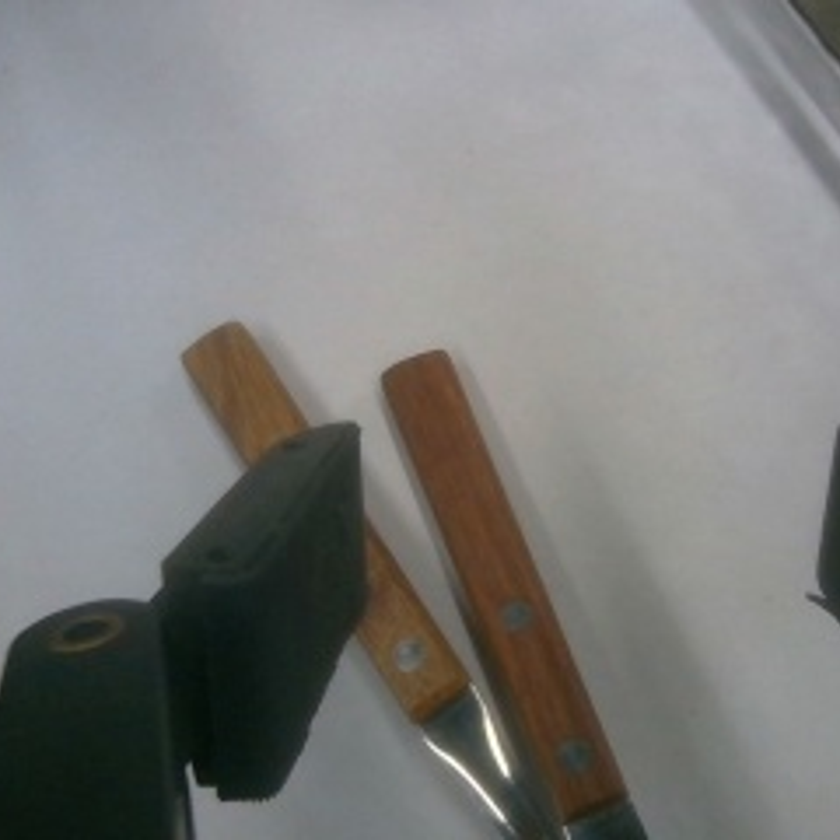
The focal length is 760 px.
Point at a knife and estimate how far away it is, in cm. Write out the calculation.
Position in the image: (544, 698)
Edge pixels: (469, 622), (543, 591)
Apparent span = sqrt((543 - 469)^2 + (622 - 591)^2) = 80 px
Physical span ≈ 1.6 cm
Depth = focal length * physical span / apparent span = 760 * 1.6 / 80 = 15.2 cm
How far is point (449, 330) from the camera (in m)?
0.182
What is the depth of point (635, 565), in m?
0.162
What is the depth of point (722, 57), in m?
0.205
